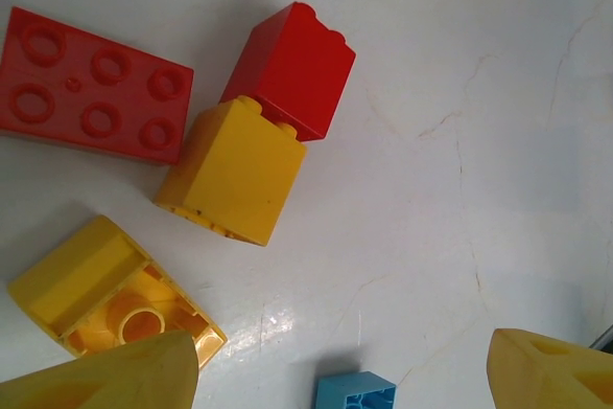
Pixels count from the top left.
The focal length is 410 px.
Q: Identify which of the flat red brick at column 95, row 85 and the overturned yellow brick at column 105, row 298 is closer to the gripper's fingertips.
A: overturned yellow brick
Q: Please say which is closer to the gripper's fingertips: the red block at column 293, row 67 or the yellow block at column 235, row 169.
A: yellow block
